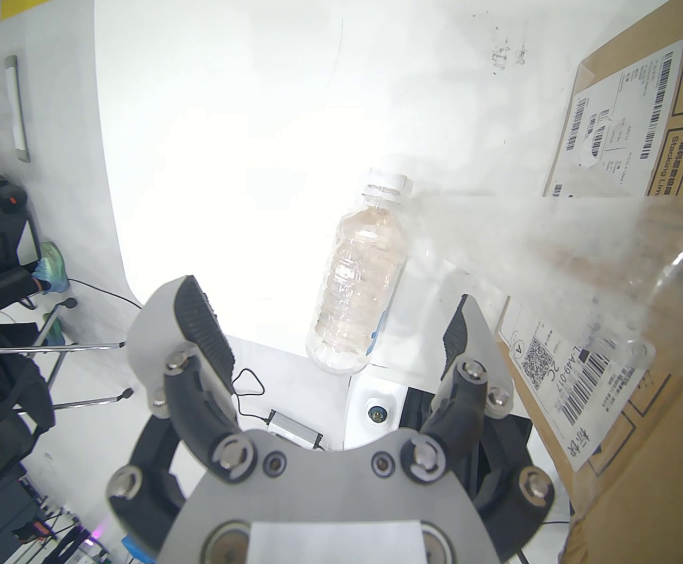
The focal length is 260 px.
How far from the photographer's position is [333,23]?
7.50 inches

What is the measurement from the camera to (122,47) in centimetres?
23.8

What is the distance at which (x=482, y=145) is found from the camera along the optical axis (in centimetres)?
19.5

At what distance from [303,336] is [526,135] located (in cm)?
28.4

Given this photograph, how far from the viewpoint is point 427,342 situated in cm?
27.0

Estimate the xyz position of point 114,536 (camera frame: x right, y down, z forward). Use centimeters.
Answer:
(-229.1, 264.5, 233.6)

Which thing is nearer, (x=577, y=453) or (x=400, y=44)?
(x=577, y=453)

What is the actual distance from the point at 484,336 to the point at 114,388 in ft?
7.033

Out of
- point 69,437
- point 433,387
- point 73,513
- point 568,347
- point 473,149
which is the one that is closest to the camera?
point 568,347

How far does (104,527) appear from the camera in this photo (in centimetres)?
237.0

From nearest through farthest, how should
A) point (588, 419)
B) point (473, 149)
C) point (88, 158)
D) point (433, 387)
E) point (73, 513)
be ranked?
1. point (588, 419)
2. point (473, 149)
3. point (433, 387)
4. point (88, 158)
5. point (73, 513)

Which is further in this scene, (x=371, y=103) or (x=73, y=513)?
(x=73, y=513)

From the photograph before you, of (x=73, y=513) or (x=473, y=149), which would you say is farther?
(x=73, y=513)

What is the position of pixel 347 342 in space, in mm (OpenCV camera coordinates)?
(13, 51, 224)

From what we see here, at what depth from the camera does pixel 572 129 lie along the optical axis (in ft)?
0.536

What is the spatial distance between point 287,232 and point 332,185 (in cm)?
6.7

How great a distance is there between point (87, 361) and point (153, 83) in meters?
2.046

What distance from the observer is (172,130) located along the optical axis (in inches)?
10.14

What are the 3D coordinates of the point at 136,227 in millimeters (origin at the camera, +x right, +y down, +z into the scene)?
(-251, -73, 317)

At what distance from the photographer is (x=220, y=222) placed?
0.283 metres

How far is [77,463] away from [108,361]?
1609 millimetres

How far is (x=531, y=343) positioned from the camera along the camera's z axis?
179 mm

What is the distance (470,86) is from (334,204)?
14.0cm
